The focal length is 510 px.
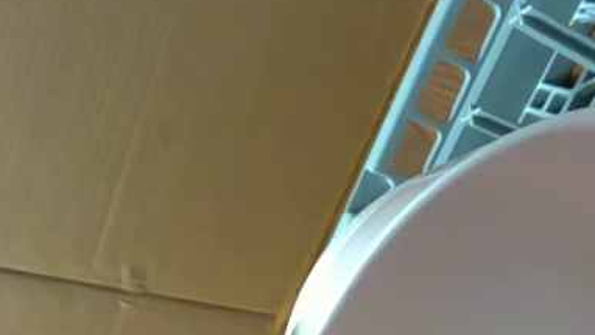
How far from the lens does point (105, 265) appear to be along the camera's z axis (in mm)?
476

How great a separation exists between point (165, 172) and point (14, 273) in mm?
169

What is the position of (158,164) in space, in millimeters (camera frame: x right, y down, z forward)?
(-128, -3, 459)

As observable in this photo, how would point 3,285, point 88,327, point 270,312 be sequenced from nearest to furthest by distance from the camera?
point 3,285, point 88,327, point 270,312

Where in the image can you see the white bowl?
(553, 287)

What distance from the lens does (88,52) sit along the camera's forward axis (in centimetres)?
40.9

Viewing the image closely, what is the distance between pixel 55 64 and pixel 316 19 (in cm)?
22.6

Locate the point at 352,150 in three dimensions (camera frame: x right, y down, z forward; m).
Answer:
(0.055, -0.017, 0.517)

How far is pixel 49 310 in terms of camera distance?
0.47 m

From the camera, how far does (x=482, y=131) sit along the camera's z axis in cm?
32.4

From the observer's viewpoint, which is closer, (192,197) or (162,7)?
(162,7)

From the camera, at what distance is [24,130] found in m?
0.41

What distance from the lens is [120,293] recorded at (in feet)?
1.61

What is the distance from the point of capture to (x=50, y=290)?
46.6 centimetres

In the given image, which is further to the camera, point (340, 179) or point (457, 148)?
point (340, 179)

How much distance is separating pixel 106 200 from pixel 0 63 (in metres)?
0.14

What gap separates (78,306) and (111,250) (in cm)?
6.9

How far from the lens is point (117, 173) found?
1.476 ft
